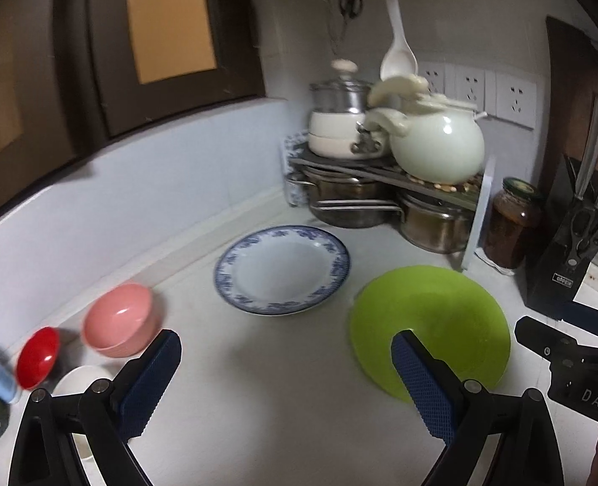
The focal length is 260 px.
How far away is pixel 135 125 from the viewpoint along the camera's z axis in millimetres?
341

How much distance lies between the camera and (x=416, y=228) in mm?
401

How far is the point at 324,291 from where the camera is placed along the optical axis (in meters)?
0.34

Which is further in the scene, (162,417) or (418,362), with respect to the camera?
(162,417)

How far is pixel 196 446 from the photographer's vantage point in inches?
7.15

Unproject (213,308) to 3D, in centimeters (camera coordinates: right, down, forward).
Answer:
(-12.2, 9.3, 34.5)

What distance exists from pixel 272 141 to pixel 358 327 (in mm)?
389

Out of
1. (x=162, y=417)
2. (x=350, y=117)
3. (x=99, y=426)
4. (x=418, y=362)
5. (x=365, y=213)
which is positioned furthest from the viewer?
(x=365, y=213)

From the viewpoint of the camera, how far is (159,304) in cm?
35.9

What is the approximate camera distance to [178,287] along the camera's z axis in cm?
39.0

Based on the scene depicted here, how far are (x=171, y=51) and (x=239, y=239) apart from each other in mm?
401

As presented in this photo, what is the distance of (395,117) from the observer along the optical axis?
25.6 cm

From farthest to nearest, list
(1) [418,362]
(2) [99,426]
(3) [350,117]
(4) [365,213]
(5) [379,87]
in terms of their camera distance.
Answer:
(4) [365,213]
(3) [350,117]
(5) [379,87]
(1) [418,362]
(2) [99,426]

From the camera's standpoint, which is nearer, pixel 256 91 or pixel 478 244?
pixel 478 244

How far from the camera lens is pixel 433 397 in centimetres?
6.5

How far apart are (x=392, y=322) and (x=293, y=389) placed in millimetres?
144

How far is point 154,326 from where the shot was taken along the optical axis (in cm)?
29.6

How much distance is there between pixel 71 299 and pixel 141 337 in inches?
7.03

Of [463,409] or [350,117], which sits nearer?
[463,409]

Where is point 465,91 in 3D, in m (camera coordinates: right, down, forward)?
(0.311, -0.284, 0.343)

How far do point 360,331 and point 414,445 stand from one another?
0.14 m

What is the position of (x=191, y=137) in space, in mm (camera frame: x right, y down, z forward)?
(-172, -175, 371)

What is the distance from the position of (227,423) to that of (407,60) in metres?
0.55
